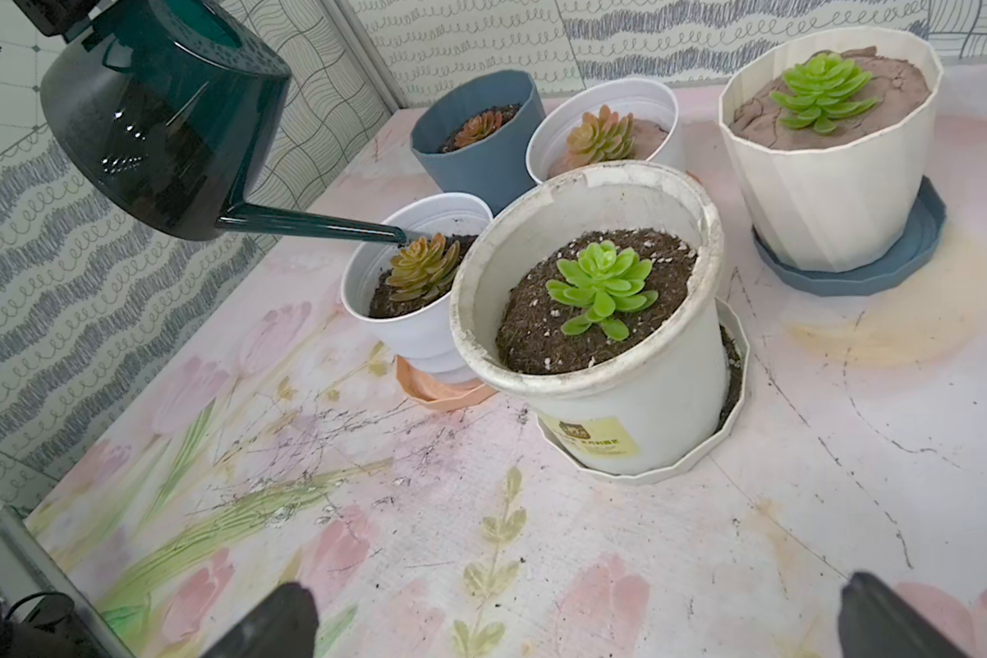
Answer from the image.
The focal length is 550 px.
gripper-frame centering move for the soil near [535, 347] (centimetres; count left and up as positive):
(2.3, -9.2)
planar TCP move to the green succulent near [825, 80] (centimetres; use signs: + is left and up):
(-16.7, 4.1)
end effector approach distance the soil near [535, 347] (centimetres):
22.5
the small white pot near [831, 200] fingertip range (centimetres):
32.8
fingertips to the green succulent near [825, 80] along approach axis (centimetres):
32.5
